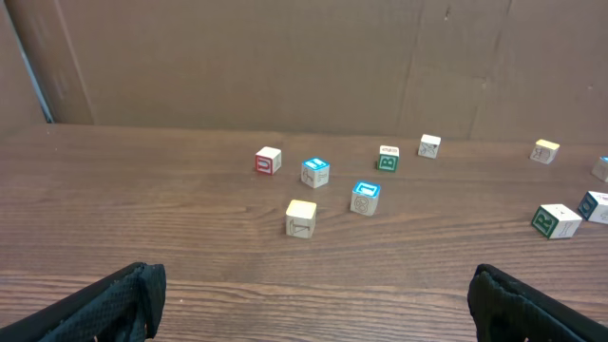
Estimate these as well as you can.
Input: how much distance between gripper fingers and the whitish printed cube at column 556, row 221
Output: 396 mm
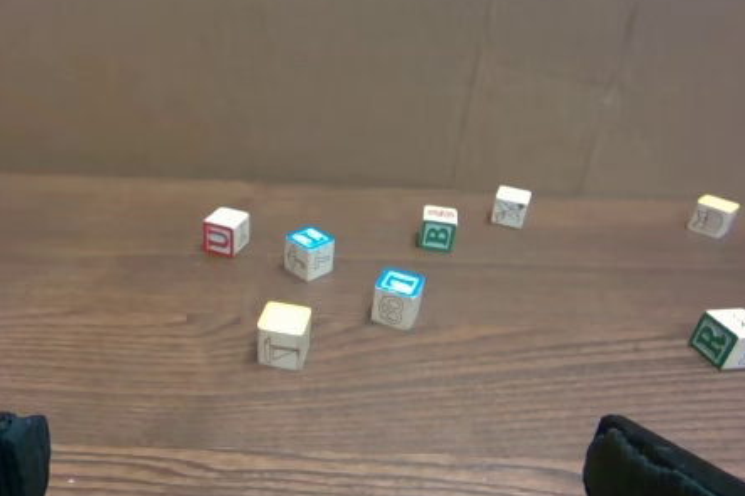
Input: how much distance between gripper fingers and the whitish printed cube at column 734, row 337
Output: 393 mm
